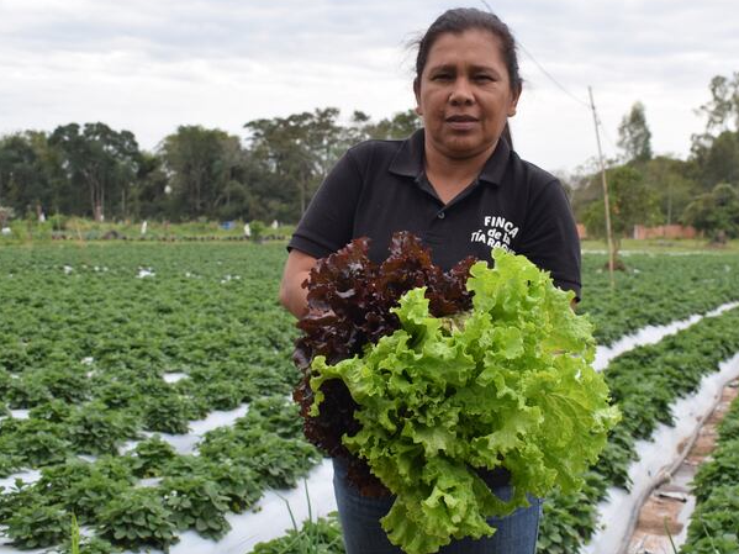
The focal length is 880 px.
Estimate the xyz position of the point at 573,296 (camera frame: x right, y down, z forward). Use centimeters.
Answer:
(47, 5, 201)

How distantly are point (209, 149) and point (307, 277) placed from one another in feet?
203

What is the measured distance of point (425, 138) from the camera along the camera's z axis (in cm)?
243

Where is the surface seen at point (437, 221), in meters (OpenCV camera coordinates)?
(0.18, -0.15, 2.32)

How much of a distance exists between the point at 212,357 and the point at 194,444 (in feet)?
11.4

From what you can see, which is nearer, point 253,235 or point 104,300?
point 104,300

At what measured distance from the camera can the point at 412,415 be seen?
5.95ft

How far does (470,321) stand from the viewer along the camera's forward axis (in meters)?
1.80

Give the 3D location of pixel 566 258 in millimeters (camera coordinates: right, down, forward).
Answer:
(514, -48, 2277)

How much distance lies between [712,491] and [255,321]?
807cm

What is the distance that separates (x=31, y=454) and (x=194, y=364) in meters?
3.96

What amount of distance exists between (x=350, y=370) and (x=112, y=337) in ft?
31.0

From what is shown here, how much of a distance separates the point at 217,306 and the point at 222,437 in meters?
8.94

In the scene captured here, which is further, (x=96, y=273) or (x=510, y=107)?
(x=96, y=273)

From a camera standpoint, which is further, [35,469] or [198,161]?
[198,161]

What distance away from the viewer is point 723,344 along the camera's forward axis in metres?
12.0

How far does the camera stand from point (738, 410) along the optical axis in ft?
27.2

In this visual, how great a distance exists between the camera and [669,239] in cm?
6342

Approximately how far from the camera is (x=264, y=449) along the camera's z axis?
5.82 metres

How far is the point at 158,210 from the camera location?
65.6 metres

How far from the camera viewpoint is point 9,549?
165 inches

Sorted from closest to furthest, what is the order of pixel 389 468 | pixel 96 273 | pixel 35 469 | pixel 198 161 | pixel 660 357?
pixel 389 468 → pixel 35 469 → pixel 660 357 → pixel 96 273 → pixel 198 161

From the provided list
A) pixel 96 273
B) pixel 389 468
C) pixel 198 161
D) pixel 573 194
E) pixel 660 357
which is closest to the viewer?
pixel 389 468
